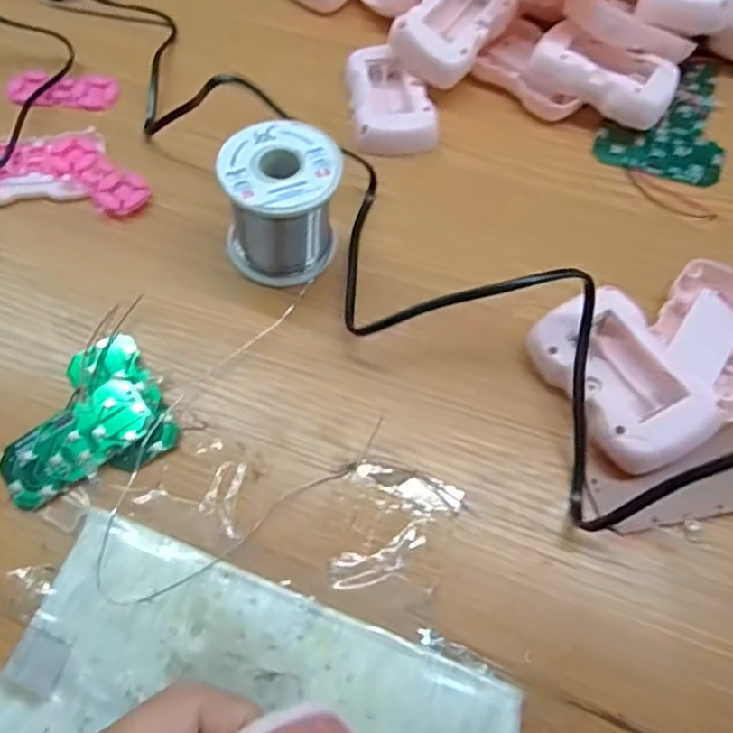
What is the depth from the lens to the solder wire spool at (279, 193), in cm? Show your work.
Edge pixels: (276, 120), (276, 288)
True span across the view ≈ 9.1 cm
Span in pixels = 288 − 120 = 168 px
Focal length ≈ 640 px
Depth = focal length × true span ÷ span in pixels = 640 × 9.1 ÷ 168 = 34.7 cm
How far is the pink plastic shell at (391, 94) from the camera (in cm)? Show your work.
Edge pixels: (386, 44), (386, 157)
True span across the view ≈ 7.3 cm
Span in pixels = 157 − 44 = 113 px
Depth = focal length × true span ÷ span in pixels = 640 × 7.3 ÷ 113 = 41.3 cm
